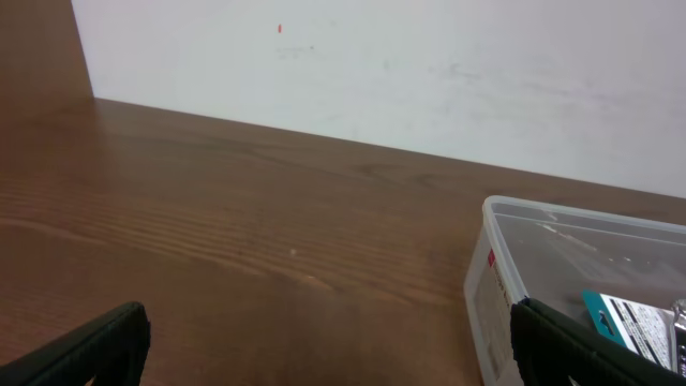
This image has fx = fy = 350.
* **left or right from the gripper to the container near [555, 251]:** Right
* **the container near [555, 251] approach-axis distance ahead of gripper:** 20 centimeters
